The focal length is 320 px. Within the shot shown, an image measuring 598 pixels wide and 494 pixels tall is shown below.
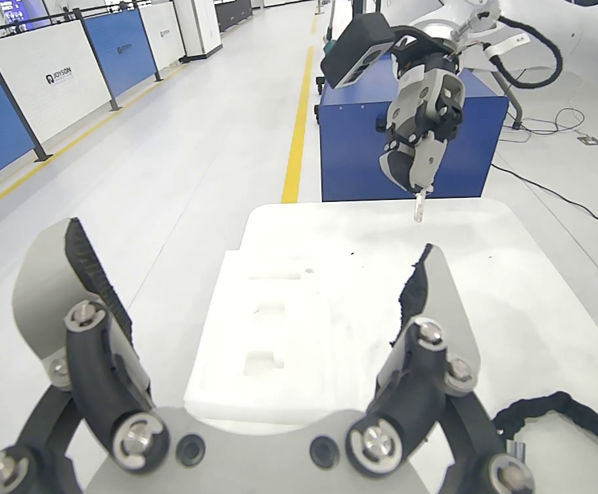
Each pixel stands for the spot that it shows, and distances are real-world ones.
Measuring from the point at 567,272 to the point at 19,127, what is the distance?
4.02 metres

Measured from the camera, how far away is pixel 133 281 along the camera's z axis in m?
1.46

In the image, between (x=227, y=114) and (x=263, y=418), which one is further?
(x=227, y=114)

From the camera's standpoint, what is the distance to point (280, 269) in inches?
23.39

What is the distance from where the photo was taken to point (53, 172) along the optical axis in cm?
249.4

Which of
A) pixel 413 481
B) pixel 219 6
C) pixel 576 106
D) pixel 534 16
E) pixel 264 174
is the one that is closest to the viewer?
pixel 413 481

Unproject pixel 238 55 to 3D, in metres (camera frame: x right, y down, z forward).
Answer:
(-1.066, -3.422, 5.322)

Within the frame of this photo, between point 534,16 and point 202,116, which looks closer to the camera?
point 534,16

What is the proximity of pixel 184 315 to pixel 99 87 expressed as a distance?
3691mm

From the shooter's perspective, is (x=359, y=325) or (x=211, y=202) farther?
(x=211, y=202)

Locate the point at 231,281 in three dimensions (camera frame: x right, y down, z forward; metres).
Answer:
(-0.124, 0.063, 0.576)

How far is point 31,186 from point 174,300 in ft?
6.83

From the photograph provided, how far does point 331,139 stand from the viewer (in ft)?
2.59

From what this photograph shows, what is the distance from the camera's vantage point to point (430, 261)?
116mm

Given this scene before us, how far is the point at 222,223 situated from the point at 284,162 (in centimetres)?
75.8

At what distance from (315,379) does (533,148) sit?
2.47 m

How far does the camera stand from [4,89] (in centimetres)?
229.9

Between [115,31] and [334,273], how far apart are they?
16.005 ft

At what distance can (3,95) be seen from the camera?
7.520 feet

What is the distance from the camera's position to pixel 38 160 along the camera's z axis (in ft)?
8.96

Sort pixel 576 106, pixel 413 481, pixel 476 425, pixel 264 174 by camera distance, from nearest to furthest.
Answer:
pixel 413 481 < pixel 476 425 < pixel 264 174 < pixel 576 106

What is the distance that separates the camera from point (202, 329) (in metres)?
1.24

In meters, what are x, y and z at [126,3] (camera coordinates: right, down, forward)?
(-2.455, -3.508, 3.958)
